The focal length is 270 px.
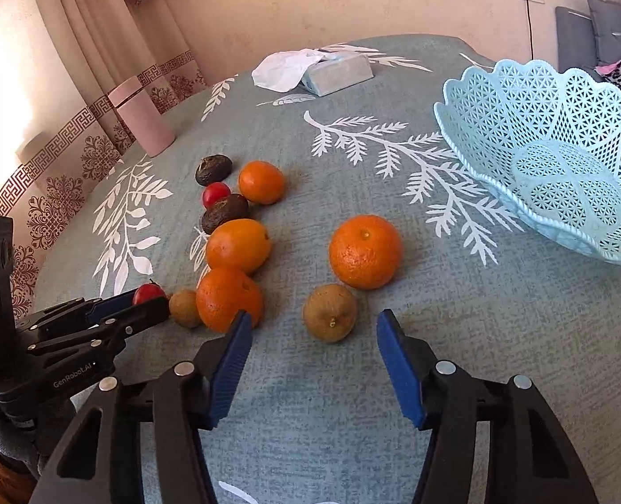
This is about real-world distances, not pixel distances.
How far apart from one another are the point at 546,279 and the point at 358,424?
124 mm

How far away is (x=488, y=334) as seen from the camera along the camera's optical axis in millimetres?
107

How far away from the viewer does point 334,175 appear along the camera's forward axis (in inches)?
8.58

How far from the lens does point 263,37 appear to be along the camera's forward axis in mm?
841

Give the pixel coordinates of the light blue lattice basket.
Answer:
(537, 143)

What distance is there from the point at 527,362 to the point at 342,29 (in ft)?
3.826

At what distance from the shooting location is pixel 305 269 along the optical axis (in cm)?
17.0

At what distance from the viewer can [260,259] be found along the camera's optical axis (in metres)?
0.169

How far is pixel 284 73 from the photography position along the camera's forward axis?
33.0cm

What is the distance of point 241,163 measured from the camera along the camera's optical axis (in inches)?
11.14

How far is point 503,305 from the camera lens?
11.2cm

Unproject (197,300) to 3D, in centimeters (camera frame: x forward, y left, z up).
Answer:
(14.2, 6.3, -2.7)

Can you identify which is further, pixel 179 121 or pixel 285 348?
pixel 179 121

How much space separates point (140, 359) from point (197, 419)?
0.139 m

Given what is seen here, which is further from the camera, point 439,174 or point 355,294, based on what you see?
point 439,174

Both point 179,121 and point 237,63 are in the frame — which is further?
point 237,63

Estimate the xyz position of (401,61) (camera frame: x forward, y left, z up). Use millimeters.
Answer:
(352, -149, 313)

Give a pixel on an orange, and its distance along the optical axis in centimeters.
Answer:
[365, 252], 12.9 centimeters

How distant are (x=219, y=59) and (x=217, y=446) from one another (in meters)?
1.263
